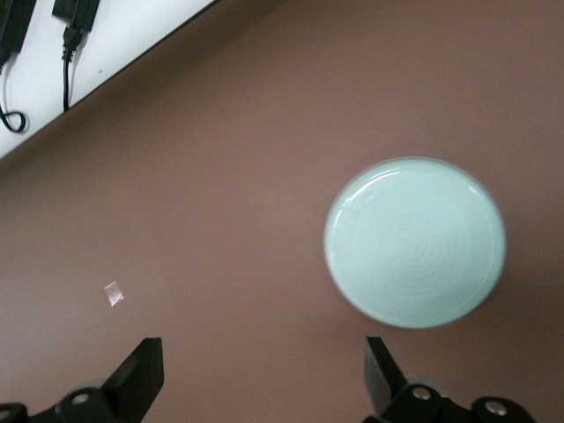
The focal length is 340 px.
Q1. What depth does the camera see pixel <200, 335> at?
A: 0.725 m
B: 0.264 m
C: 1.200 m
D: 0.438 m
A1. D

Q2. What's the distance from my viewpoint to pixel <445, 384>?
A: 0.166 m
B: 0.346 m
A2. B

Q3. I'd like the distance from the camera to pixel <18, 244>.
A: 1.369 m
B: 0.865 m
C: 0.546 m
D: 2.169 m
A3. C

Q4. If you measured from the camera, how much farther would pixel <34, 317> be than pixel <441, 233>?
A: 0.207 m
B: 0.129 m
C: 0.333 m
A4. A

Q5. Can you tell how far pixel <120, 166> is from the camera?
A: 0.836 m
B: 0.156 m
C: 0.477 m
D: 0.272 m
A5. C

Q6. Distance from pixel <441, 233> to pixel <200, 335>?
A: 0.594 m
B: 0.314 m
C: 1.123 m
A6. B

